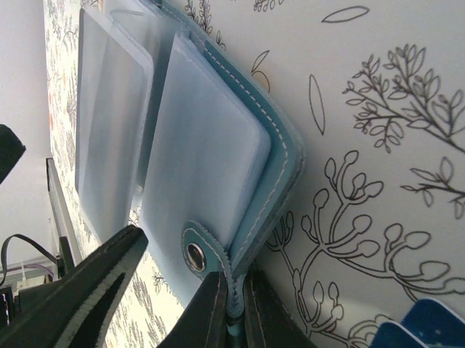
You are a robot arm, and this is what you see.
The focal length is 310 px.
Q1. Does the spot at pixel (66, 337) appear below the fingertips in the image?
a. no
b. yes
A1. b

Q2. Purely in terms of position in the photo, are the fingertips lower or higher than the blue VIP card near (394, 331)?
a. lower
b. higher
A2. b

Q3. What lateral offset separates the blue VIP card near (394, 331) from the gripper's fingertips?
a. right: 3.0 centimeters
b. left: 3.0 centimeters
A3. a

